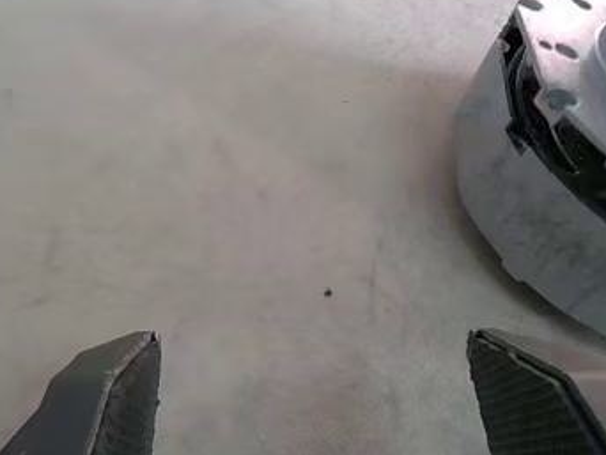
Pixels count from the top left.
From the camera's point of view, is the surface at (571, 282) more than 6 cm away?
Yep.
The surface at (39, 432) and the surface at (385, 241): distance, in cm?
8.5 cm.
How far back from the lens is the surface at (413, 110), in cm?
18.1 cm.
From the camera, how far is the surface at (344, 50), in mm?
190 mm.
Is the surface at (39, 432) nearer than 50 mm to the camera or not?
Nope.
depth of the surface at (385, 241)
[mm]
148 mm.
